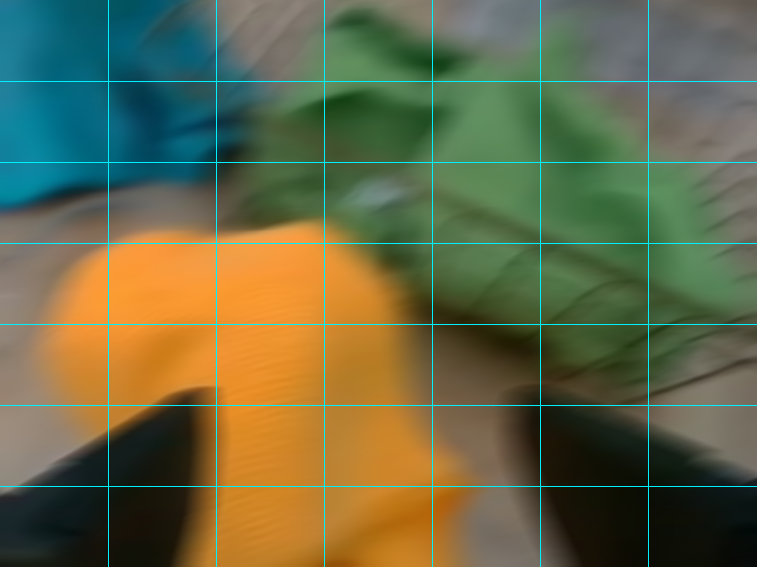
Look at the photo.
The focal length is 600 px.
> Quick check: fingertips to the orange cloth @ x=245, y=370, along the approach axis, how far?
around 6.3 cm
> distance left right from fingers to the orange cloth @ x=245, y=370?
left: 2.7 cm
